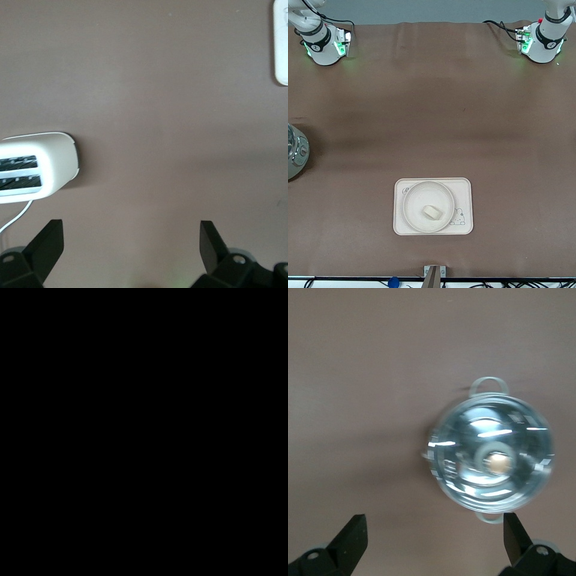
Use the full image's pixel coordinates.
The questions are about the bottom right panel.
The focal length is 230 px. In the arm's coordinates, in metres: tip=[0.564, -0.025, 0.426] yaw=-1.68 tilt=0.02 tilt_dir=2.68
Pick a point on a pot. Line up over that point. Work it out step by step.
Pot: pixel (493, 458)
Going straight down, the gripper lands at: (445, 440)
Gap right in the picture ~ 0.088 m
Gap up in the picture ~ -0.021 m
Picture right, in the arm's axes = (cos(yaw), sin(yaw)) = (cos(-1.68), sin(-1.68)) = (-0.109, -0.994)
Picture up, in the arm's axes = (-sin(yaw), cos(yaw)) = (0.994, -0.109)
Move = gap right * picture right + gap up * picture up = 0.088 * (-0.109, -0.994) + (-0.021) * (0.994, -0.109) = (-0.030, -0.085) m
Goal = tip + move = (0.564, -0.025) + (-0.030, -0.085) = (0.534, -0.110) m
Distance to move = sqrt((-0.030)**2 + (-0.085)**2) = 0.090 m
Already lined up (within 0.02 m)? 0.090 >= 0.02, so no
